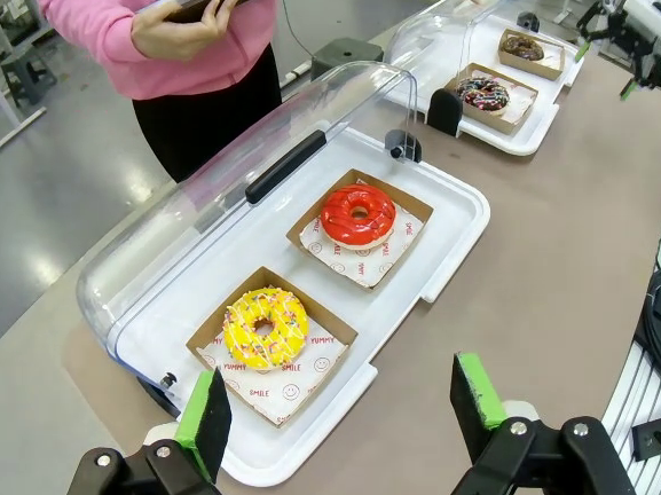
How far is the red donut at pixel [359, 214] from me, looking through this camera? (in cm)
The camera is 51.8 centimetres from the red donut at pixel [359, 214].

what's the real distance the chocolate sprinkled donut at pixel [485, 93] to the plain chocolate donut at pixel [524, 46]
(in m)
0.245 metres or so.

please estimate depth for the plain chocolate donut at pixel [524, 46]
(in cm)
It's 73.9 centimetres away.

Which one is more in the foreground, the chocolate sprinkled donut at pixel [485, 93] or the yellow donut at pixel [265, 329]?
The yellow donut, it seems.

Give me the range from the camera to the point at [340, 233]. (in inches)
Approximately 19.5 inches.

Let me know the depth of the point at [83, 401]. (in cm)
It's 125.7 centimetres away.

